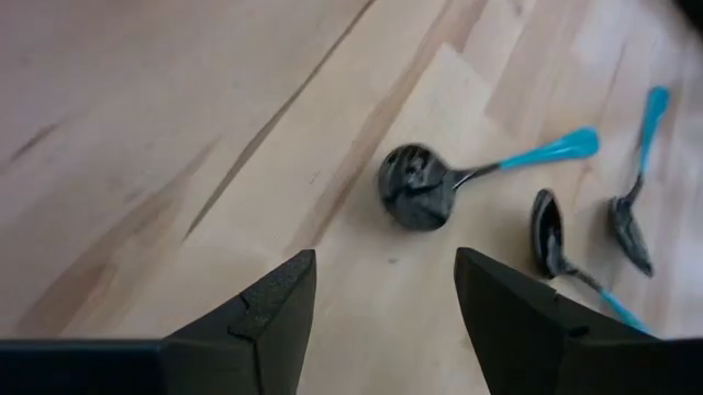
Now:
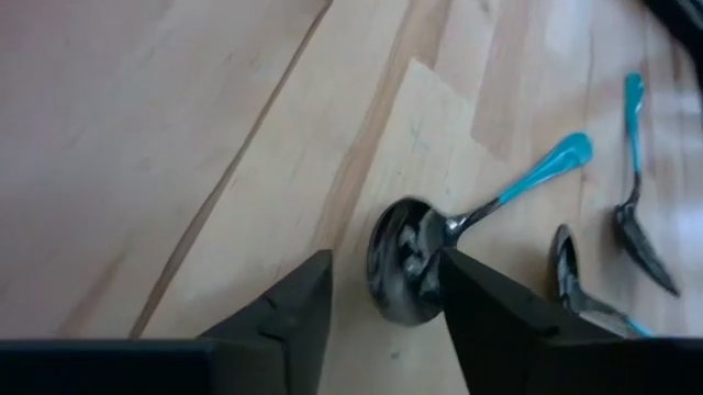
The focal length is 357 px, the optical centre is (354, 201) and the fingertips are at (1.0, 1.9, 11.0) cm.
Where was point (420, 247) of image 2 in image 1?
[423, 173]
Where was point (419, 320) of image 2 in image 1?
[418, 227]
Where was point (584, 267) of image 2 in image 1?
[570, 239]
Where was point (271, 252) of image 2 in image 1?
[308, 170]
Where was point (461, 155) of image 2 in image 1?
[474, 125]
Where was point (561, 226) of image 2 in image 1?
[547, 190]
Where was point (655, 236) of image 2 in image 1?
[648, 233]
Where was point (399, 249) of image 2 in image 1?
[407, 168]
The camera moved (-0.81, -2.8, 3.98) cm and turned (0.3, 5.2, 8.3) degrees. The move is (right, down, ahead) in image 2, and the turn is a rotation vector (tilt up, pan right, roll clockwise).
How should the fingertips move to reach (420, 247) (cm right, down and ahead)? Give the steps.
In image 1: (423, 173)
Lens distortion: small
Without the rotation = (423, 173) rotated by (-0.3, -5.2, -8.3) degrees = (385, 168)
Shift in y = 168 − 247 = -79 px
Pixels from centre = 168 − 201 = -33 px
Depth = (focal length × move down − pixels from centre × move ahead) ÷ shift = (357 × (-2.8) − (-33) × 3.98) ÷ (-79) = (-999.6 − (-131.34)) ÷ (-79) = -868.26 ÷ (-79) = 11.0 cm
Right of the camera = (x − centre x) × depth ÷ focal length = (420 − 354) × 11.0 ÷ 357 = 2.0 cm
Down from the camera = (y − centre y) × depth ÷ focal length = (247 − 201) × 11.0 ÷ 357 = 1.4 cm
From the fingertips = (right, down, depth) − fingertips = (2.0, 1.4, 11.0) − (1.0, 1.9, 11.0) = (1.0, -0.5, 0.0) cm
If I closed now, would that point be between the fingertips? yes
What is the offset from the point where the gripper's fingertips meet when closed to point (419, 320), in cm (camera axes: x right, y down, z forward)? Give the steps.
In image 1: (418, 227)
Lens distortion: small
Without the rotation = (418, 227) rotated by (-0.3, -5.2, -8.3) degrees = (388, 221)
Shift in y = 221 − 320 = -99 px
Pixels from centre = 221 − 201 = 20 px
Depth = (focal length × move down − pixels from centre × move ahead) ÷ shift = (357 × (-2.8) − 20 × 3.98) ÷ (-99) = (-999.6 − 79.6) ÷ (-99) = -1079.2 ÷ (-99) = 10.9 cm
Right of the camera = (x − centre x) × depth ÷ focal length = (419 − 354) × 10.9 ÷ 357 = 2.0 cm
Down from the camera = (y − centre y) × depth ÷ focal length = (320 − 201) × 10.9 ÷ 357 = 3.6 cm
From the fingertips = (right, down, depth) − fingertips = (2.0, 3.6, 10.9) − (1.0, 1.9, 11.0) = (1.0, 1.7, -0.1) cm
If I closed now, would that point be between the fingertips? maybe
